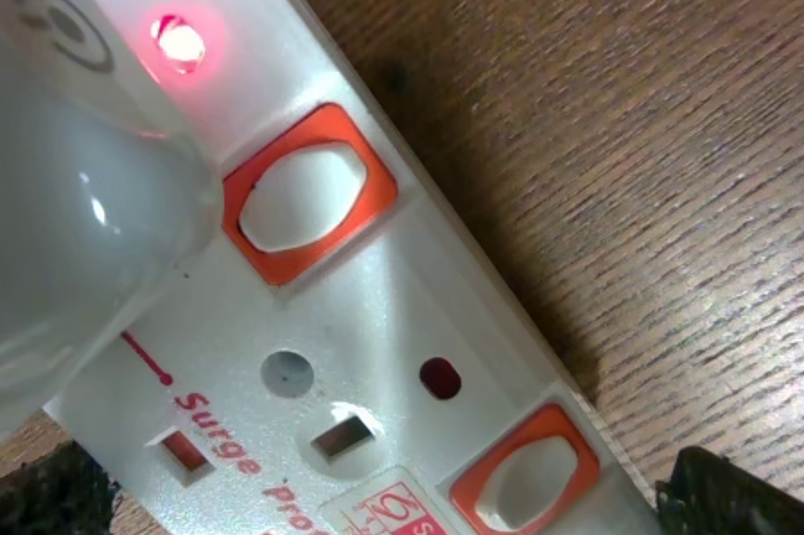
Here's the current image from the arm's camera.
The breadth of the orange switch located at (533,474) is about 22 mm.
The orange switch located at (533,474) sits 87 mm from the camera.
